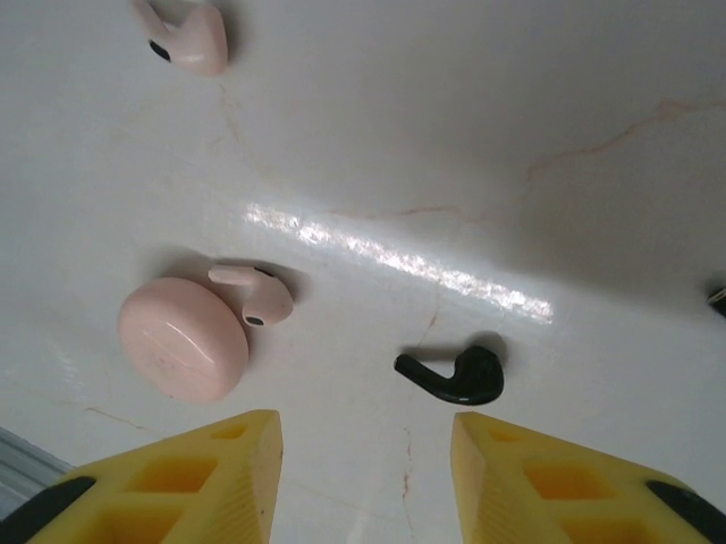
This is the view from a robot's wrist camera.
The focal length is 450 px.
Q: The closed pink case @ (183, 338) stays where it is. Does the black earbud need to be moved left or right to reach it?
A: left
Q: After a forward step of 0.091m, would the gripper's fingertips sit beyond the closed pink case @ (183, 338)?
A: yes
